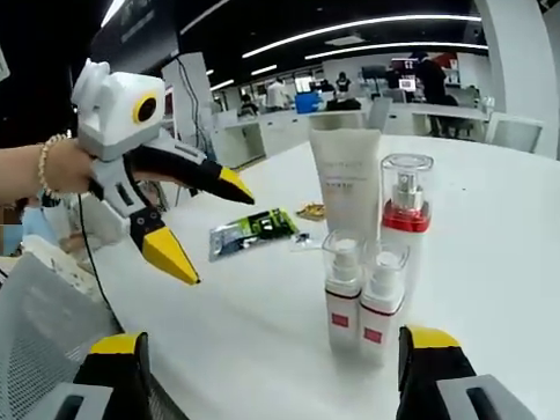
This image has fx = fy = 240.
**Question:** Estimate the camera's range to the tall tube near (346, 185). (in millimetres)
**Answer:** 193

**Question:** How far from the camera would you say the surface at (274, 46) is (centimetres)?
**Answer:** 470.0

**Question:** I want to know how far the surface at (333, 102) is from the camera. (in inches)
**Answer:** 102.4

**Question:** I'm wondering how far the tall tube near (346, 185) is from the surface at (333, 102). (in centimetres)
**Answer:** 276.6

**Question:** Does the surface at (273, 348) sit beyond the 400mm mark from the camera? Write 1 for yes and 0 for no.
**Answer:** 0

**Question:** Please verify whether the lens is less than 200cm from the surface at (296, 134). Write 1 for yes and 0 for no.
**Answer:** 0

